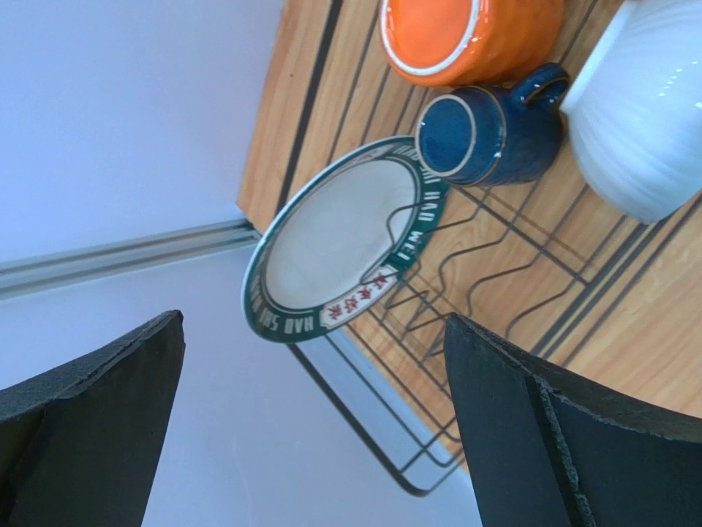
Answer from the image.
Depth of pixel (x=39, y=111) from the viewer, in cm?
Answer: 44.1 cm
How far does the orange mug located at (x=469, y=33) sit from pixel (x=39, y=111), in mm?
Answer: 408 mm
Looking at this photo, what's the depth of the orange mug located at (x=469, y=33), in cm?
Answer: 27.3 cm
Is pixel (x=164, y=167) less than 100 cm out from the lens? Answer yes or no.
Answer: Yes
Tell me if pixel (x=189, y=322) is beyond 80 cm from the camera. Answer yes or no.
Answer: No
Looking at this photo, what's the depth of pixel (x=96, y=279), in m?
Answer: 0.581 m
